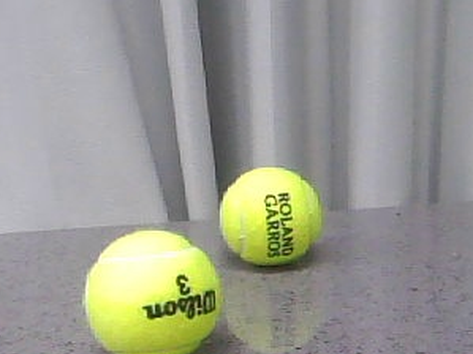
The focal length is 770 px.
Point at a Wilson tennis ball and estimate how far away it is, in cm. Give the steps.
Pixel: (151, 293)
Endpoints: (84, 298), (220, 298)
Size in pixels = 220 − 84 = 136 px
Actual size ≈ 6.6 cm
Depth = focal length × actual size / size in pixels = 770 × 6.6 / 136 = 37.4 cm
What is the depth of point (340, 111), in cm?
65.9
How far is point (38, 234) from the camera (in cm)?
65.6
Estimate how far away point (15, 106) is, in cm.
63.7
